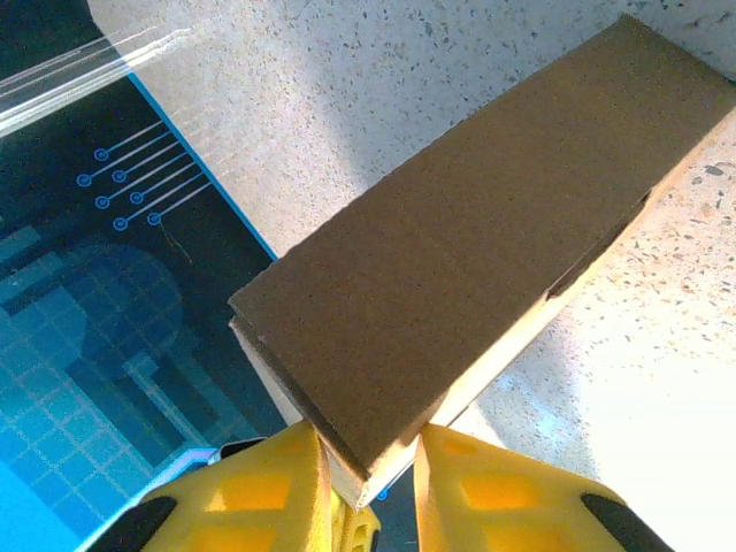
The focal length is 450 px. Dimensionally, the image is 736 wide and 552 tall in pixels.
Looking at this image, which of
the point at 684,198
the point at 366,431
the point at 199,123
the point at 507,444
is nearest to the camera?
the point at 366,431

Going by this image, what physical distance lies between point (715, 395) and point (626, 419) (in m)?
0.065

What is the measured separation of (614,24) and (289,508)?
14.8 centimetres

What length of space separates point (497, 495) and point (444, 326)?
0.030 metres

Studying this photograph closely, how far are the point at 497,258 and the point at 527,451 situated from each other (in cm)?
35.1

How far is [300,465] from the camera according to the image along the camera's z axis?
73 mm

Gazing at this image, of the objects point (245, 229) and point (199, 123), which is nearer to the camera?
point (199, 123)

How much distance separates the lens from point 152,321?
0.619 m

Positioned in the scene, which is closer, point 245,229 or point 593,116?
point 593,116

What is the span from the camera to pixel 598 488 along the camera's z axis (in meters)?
0.065

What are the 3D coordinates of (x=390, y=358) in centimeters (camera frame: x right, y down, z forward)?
(0.4, 1.4, 8.3)

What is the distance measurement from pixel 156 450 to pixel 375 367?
2.076 ft

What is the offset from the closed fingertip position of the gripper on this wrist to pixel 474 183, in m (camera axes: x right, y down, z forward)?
(0.022, -0.056, 0.007)

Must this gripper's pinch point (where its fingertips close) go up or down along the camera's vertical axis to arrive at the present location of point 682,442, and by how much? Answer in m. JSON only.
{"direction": "down", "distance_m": 0.048}

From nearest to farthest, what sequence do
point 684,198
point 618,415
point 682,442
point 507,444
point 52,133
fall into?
point 684,198 → point 682,442 → point 618,415 → point 507,444 → point 52,133

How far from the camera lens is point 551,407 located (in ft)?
1.008

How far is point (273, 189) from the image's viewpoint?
0.454m

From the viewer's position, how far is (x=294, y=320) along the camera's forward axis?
8.6 centimetres

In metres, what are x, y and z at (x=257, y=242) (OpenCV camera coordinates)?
(-0.171, -0.059, 0.684)

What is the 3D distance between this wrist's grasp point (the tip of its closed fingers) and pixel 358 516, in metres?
0.189

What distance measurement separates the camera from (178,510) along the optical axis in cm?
6.1

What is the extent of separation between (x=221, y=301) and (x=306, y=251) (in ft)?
1.969

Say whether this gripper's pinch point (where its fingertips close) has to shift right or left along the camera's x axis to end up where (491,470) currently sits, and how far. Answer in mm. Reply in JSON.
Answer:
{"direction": "right", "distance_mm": 18}

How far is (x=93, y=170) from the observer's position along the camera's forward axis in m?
0.613

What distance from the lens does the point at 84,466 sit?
1.874 ft

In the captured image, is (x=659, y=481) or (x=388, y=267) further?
(x=659, y=481)

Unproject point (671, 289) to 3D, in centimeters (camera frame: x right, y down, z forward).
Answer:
(11.9, 0.3, 17.7)
